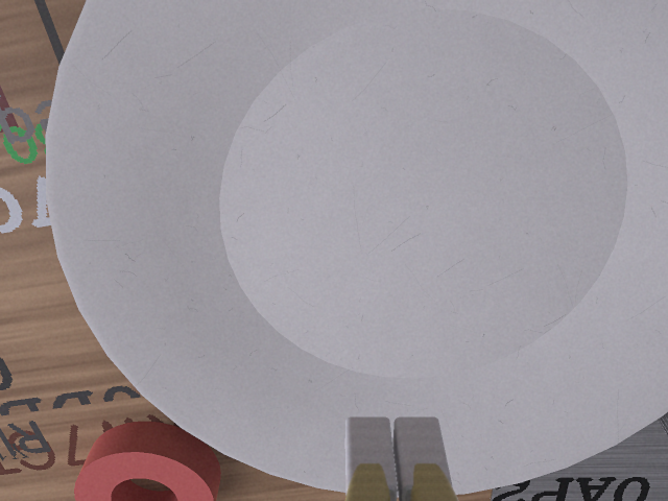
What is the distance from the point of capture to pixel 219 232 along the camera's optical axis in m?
0.23

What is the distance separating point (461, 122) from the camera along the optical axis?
8.31 inches

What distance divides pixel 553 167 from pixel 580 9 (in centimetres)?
5.4

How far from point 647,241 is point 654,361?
0.05 metres

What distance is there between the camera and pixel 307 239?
0.23m

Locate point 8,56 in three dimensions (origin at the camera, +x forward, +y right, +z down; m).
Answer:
(0.207, -0.111, -0.066)

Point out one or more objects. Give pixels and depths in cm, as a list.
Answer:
- plate [373,221]: 23.0 cm

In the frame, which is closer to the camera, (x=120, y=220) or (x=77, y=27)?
(x=77, y=27)

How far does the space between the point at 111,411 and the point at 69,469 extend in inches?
1.90

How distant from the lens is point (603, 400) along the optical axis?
10.13 inches

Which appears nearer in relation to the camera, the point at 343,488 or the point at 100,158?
the point at 100,158

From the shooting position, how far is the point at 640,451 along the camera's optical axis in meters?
0.29

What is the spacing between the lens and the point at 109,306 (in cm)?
23.1

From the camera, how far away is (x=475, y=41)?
0.20 metres

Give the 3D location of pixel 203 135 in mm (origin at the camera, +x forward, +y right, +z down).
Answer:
(211, -46, -40)

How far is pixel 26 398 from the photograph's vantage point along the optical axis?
0.925 feet

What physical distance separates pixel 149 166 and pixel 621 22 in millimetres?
162
